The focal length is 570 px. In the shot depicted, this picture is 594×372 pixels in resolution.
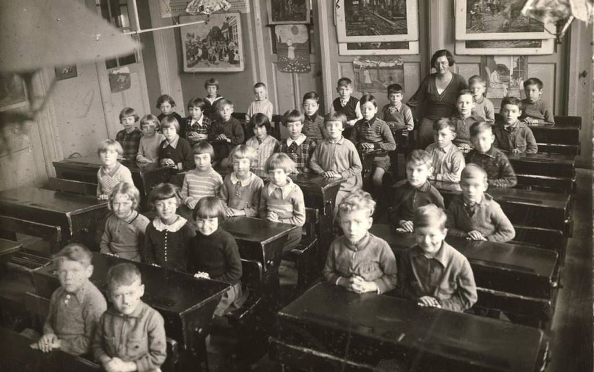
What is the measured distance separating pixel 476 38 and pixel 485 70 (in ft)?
1.00

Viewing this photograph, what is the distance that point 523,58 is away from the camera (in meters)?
4.97

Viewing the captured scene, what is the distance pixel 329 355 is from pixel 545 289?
0.99 meters

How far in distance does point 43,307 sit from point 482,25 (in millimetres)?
4309

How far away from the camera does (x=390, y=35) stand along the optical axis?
18.0ft

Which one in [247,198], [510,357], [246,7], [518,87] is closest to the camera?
[510,357]

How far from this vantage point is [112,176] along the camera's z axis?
402 centimetres

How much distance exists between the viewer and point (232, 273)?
282 cm

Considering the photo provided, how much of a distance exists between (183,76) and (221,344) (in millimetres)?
4292

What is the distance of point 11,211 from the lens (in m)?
3.46

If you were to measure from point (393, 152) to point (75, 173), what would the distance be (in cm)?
261

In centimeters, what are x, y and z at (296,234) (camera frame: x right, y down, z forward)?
(-1, 29, 342)

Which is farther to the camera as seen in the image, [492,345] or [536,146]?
[536,146]

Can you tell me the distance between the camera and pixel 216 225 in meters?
2.80

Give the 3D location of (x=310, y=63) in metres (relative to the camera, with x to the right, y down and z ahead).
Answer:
(0.14, -1.34, 6.21)

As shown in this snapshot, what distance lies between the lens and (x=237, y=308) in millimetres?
2893

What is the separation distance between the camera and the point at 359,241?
249 cm

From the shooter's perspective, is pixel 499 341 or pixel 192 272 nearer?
pixel 499 341

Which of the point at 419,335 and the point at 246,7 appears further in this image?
the point at 246,7

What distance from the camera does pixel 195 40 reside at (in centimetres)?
605

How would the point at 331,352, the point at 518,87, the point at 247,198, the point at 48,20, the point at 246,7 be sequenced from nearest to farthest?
the point at 331,352 → the point at 48,20 → the point at 247,198 → the point at 518,87 → the point at 246,7

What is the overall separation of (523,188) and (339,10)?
2657 mm

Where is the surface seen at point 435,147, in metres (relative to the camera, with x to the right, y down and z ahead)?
(0.99, -0.28, 4.05)
